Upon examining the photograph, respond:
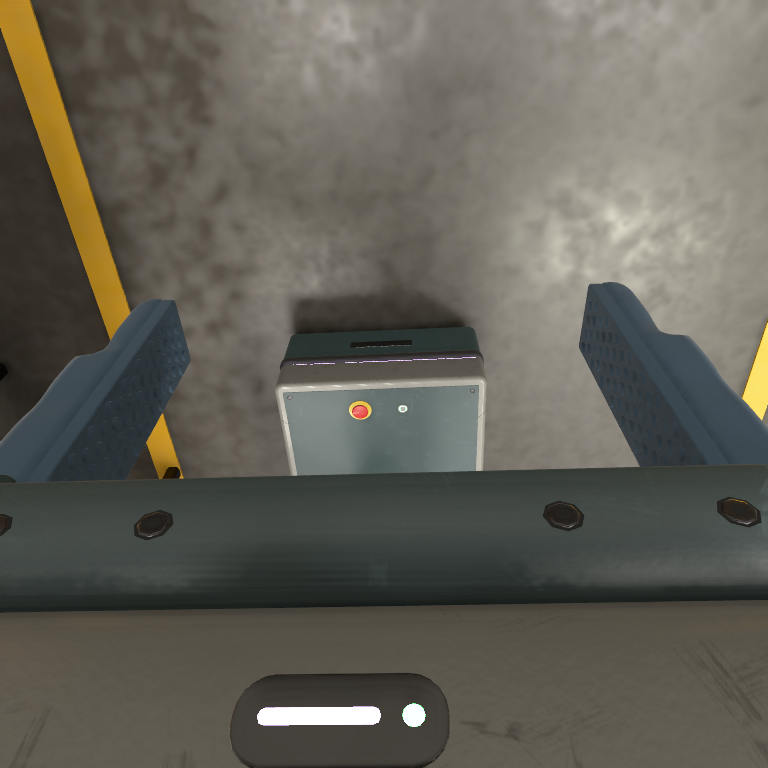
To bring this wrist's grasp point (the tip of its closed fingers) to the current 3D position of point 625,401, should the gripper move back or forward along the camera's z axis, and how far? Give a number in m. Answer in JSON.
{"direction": "back", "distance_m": 0.033}

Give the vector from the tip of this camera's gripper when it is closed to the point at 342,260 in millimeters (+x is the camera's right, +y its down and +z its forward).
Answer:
(-93, -263, 1164)

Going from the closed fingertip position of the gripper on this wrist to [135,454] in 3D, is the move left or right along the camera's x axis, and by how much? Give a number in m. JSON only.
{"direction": "left", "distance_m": 0.056}

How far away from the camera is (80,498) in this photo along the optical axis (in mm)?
77

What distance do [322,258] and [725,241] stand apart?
894 mm

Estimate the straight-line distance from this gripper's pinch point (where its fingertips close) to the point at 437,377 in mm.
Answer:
1041

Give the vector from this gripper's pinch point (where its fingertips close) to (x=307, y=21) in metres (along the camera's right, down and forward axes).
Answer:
(-0.140, -0.651, 0.915)

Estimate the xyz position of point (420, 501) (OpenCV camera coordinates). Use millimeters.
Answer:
(5, 15, 74)

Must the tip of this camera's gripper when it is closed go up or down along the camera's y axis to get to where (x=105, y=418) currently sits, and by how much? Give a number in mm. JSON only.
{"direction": "down", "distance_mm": 24}

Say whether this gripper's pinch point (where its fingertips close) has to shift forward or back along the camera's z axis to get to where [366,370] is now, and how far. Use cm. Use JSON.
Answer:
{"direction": "forward", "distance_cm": 107.2}

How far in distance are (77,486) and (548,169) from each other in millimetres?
1282

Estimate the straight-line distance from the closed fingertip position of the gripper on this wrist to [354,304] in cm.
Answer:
123.7

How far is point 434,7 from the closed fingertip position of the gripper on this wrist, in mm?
1124

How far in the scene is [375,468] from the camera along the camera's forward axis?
1.321m

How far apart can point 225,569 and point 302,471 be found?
1286 millimetres

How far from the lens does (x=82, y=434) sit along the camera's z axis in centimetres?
11.2

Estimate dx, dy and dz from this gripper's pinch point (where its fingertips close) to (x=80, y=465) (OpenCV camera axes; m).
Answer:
(-0.057, 0.032, -0.052)

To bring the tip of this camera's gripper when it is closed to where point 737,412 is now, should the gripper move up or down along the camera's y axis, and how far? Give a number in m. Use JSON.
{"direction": "down", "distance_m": 0.022}

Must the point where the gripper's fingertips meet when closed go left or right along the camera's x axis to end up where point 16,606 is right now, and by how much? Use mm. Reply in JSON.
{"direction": "left", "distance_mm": 40}

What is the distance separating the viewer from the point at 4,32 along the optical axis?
1.087 metres
